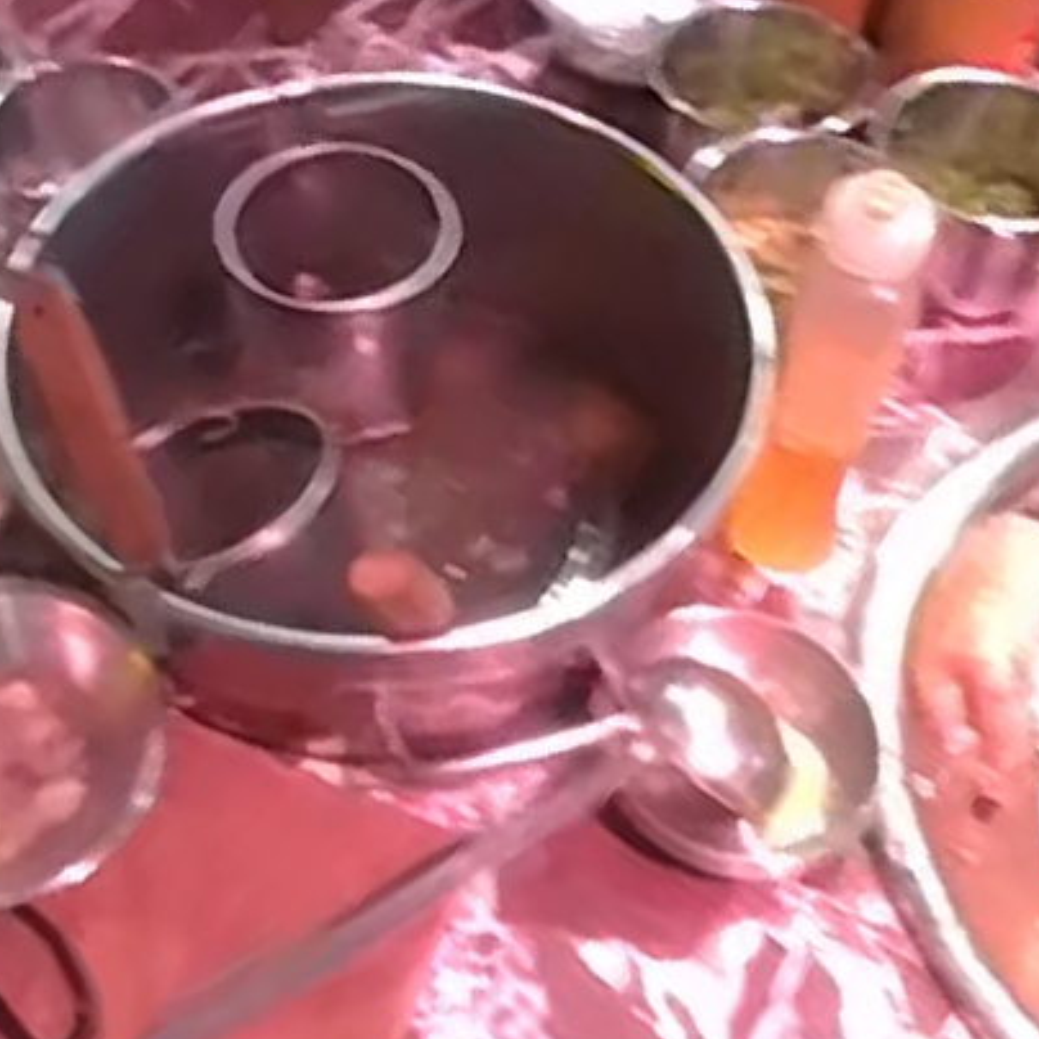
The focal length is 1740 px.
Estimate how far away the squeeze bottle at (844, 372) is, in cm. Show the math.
Edges: (893, 169), (768, 572)
True size ≈ 18.7 cm
Size in the image = √((893 − 768)² + (572 − 169)²) = 422 px
Depth = focal length × true size ÷ size in the image = 1740 × 18.7 ÷ 422 = 77.1 cm
